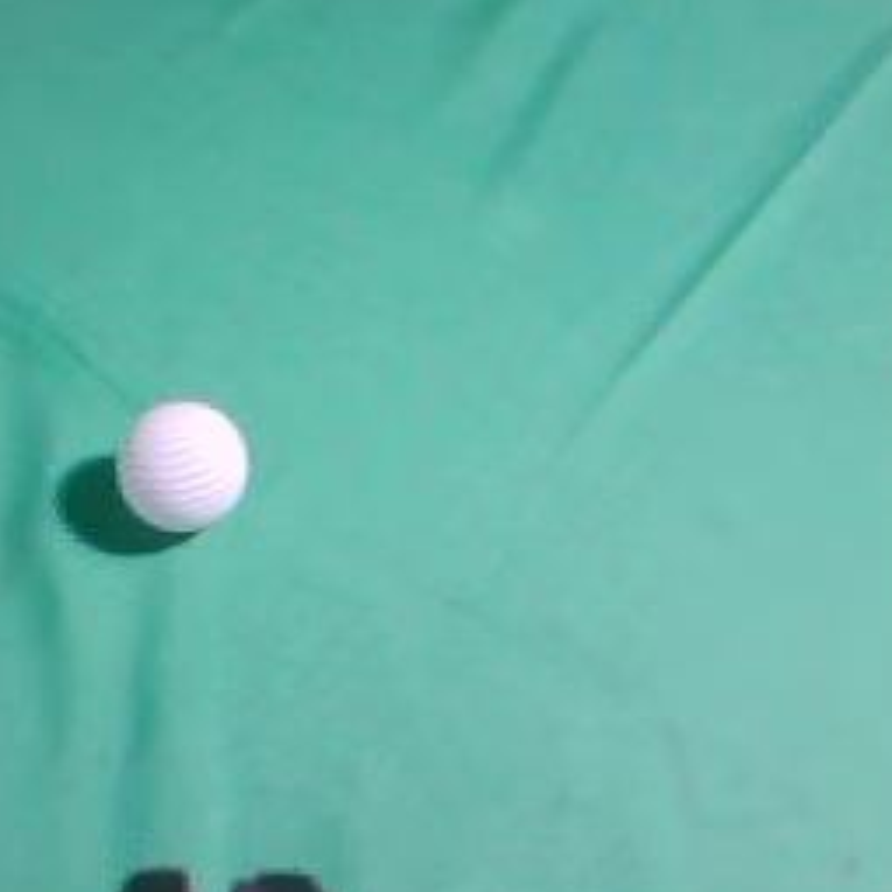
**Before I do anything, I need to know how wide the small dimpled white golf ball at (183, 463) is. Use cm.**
3.9 centimetres

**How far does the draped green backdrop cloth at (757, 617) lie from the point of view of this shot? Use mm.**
527 millimetres

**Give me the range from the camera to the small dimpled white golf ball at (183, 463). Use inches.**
20.7 inches

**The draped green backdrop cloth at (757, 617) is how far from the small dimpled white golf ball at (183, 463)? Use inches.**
7.2 inches

